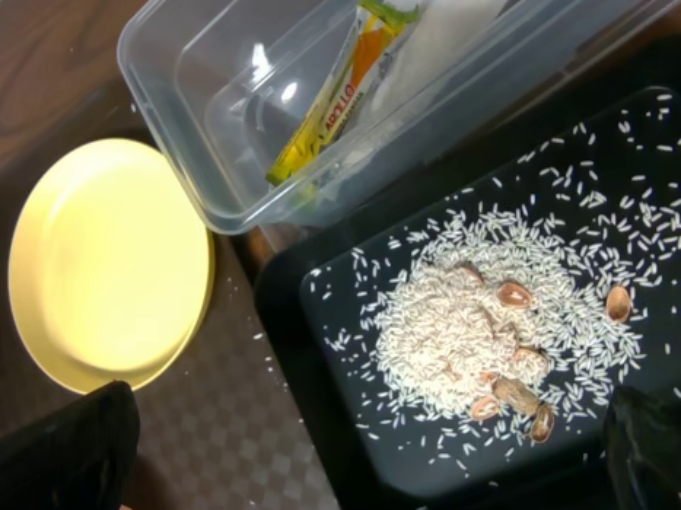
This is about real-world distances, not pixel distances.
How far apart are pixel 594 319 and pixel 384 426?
13.5cm

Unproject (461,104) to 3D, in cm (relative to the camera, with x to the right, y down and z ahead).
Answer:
(6.0, -7.4, 22.9)

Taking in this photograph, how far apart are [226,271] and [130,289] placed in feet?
0.276

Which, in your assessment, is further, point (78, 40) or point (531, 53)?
point (78, 40)

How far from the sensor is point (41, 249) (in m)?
0.385

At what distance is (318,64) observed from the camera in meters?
0.312

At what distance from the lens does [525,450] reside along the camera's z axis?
25.6 centimetres

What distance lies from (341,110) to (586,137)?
137 millimetres

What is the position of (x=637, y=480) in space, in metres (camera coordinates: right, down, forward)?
(0.053, 0.041, 0.082)

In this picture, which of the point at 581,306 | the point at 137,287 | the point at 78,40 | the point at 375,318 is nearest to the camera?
the point at 581,306

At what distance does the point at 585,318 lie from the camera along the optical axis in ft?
0.813

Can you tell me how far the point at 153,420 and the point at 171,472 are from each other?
0.126 ft

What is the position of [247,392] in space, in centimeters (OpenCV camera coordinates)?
(-6.2, 9.2, 31.9)

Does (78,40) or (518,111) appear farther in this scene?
(78,40)

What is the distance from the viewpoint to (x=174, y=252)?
0.346 m

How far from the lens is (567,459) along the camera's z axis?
248mm

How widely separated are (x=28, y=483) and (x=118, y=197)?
33.2 centimetres

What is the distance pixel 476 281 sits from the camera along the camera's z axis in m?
0.269

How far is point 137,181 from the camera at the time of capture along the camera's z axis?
0.361 meters

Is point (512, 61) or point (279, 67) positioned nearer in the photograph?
point (512, 61)

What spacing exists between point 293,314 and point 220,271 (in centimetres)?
6.4

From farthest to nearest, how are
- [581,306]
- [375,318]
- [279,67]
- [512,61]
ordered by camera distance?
[279,67], [375,318], [581,306], [512,61]

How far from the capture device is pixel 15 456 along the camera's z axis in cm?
7.1
